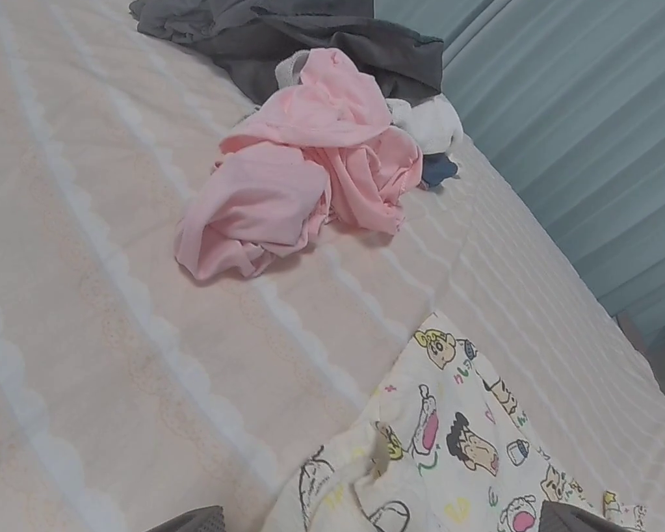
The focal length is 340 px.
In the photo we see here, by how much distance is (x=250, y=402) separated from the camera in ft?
0.584

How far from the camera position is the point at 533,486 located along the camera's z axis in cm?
24.1

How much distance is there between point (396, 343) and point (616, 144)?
1.401 metres

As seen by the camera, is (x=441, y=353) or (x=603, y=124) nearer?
(x=441, y=353)

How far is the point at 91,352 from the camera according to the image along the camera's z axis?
15.2cm

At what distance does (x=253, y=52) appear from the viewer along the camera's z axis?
0.392m

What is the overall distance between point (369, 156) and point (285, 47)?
18.8 centimetres

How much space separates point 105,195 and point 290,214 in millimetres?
130

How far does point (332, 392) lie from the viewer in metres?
0.209

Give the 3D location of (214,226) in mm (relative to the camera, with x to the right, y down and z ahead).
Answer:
(-71, -25, 205)

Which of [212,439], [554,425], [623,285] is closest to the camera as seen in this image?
[212,439]

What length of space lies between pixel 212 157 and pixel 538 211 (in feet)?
4.561

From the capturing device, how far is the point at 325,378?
214mm

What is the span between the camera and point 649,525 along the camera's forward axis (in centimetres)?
30.5

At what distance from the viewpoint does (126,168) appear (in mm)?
239

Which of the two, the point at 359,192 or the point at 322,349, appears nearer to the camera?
the point at 322,349

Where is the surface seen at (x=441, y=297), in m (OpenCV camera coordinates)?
(0.119, 0.032, 0.356)

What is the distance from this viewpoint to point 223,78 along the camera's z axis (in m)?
0.409

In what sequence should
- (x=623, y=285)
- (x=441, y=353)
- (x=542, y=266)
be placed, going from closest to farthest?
(x=441, y=353)
(x=542, y=266)
(x=623, y=285)

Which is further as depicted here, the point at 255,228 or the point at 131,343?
the point at 255,228

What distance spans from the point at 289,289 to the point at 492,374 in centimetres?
21.2

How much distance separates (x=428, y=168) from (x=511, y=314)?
24.9 centimetres

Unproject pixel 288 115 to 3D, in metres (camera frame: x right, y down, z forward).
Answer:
(-0.036, -0.119, 0.266)
